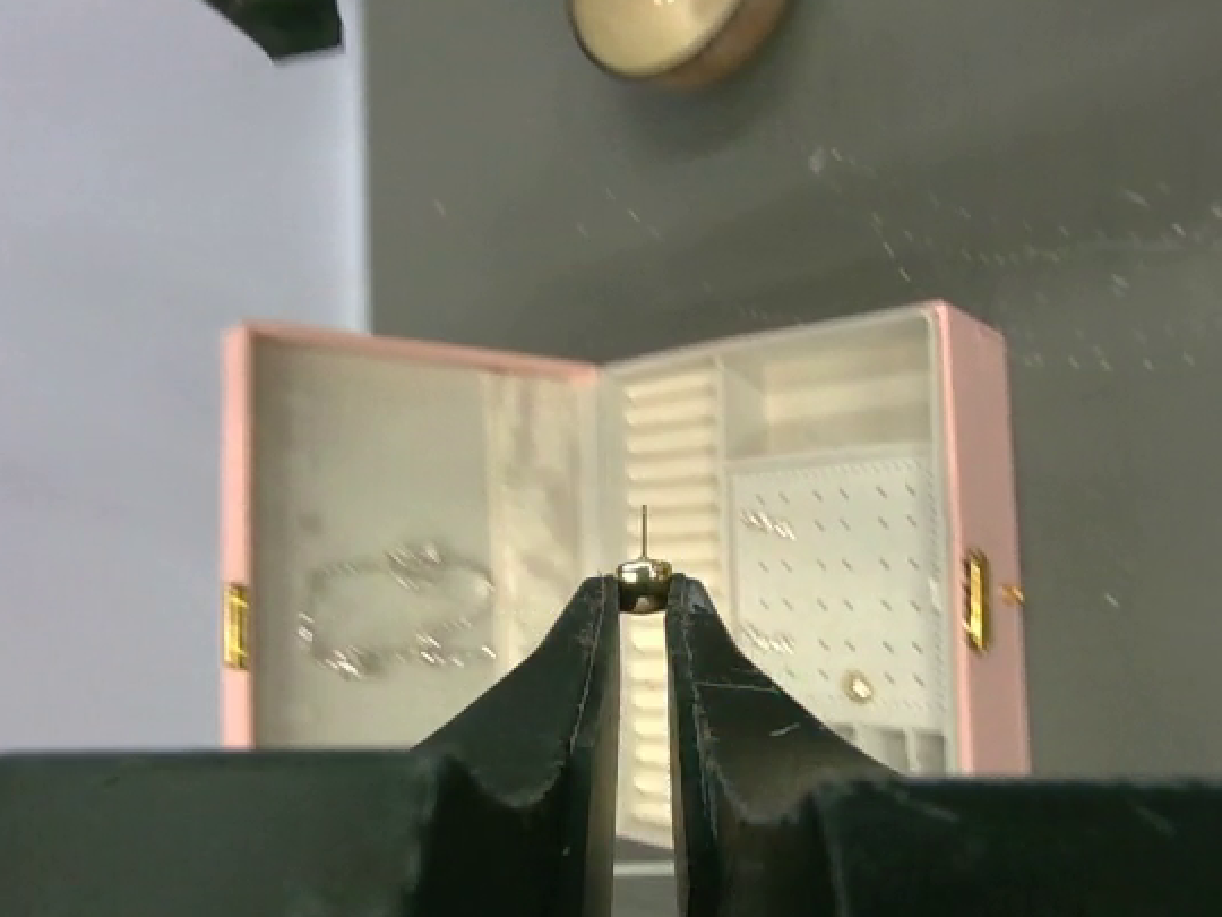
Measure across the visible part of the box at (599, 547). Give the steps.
Real size ≈ 31.8 cm
Edges: (225, 557), (1014, 537)
Size in the image = sqrt((1014 - 225)^2 + (557 - 537)^2) = 789 px
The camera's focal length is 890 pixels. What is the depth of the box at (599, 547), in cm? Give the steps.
Depth = focal length * real size / size in the image = 890 * 31.8 / 789 = 35.9 cm
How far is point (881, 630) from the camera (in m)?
0.348
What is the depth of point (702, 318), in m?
0.500
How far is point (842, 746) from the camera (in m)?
0.079
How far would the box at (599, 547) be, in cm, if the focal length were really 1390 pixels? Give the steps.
Depth = focal length * real size / size in the image = 1390 * 31.8 / 789 = 56.0 cm
